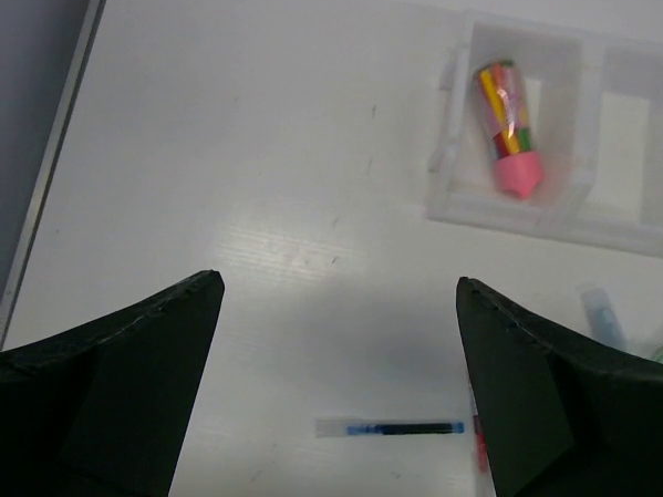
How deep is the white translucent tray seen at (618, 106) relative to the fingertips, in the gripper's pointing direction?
315 millimeters

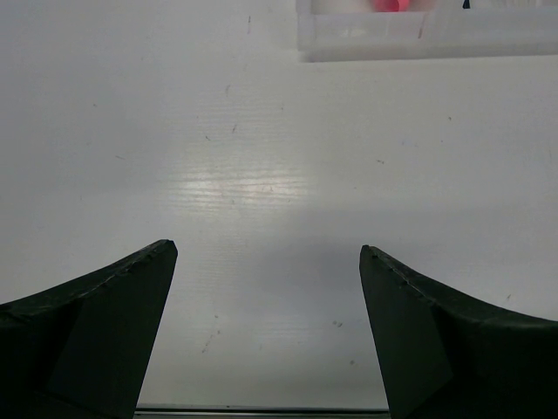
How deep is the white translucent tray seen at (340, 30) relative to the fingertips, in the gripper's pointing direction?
217 millimeters

